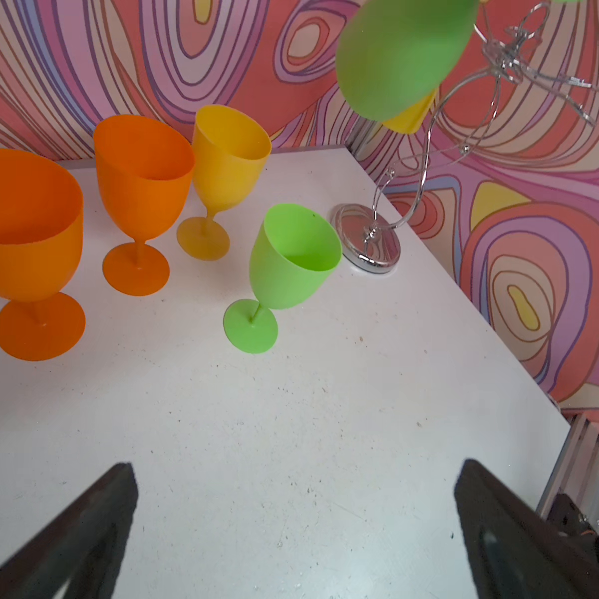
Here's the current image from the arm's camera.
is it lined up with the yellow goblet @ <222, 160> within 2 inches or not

no

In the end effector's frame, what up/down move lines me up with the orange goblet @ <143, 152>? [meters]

up: 0.056 meters

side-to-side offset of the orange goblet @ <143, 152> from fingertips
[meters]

left: 0.143 meters

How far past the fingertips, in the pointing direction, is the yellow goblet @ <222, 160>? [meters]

about 0.305 meters

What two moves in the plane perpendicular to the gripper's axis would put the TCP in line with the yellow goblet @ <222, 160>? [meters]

left: 0.065 meters / up: 0.048 meters

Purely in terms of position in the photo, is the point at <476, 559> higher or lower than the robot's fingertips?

lower

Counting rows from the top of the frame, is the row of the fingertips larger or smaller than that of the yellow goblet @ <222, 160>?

larger

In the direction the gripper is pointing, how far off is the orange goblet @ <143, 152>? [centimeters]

about 29.8 centimeters

